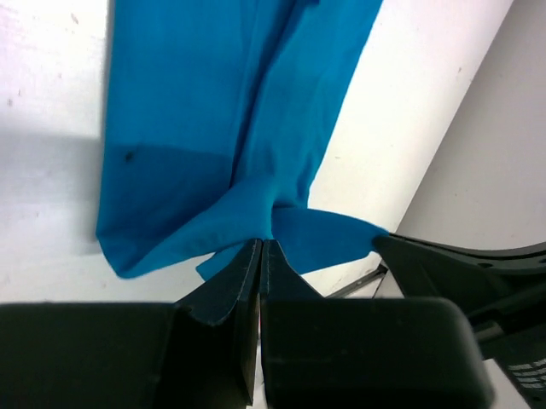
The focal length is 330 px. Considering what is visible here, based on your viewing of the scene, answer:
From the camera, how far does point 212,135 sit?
0.768 feet

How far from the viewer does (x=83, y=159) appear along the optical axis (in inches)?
7.26

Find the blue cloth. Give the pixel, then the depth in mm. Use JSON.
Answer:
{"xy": [213, 102], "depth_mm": 222}

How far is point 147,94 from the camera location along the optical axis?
187 millimetres

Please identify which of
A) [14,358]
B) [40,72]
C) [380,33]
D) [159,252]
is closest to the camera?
[14,358]

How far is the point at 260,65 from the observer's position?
23.7cm

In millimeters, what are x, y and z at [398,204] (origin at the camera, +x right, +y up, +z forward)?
(253, 9, 680)

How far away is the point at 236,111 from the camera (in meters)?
0.241

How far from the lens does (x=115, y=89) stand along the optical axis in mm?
174

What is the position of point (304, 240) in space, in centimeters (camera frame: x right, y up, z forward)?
(2.3, -2.5, 26.2)

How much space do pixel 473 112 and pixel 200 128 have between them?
0.685m

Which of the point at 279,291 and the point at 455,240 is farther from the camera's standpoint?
the point at 455,240

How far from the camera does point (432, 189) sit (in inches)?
30.06

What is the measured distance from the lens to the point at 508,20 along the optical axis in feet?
2.136

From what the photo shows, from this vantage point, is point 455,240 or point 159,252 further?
point 455,240

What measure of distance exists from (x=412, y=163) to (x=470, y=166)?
19.3cm

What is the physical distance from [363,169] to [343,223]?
8.47 inches

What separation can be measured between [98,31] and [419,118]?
492 millimetres
